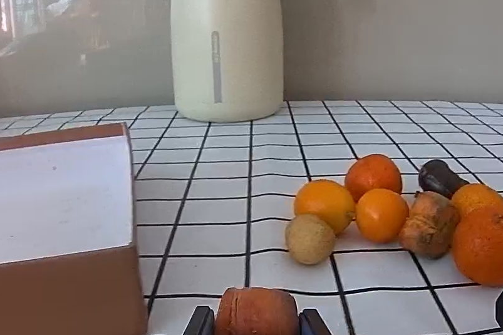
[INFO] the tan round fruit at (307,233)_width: 2.6 cm.
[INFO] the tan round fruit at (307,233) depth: 24.3 cm.
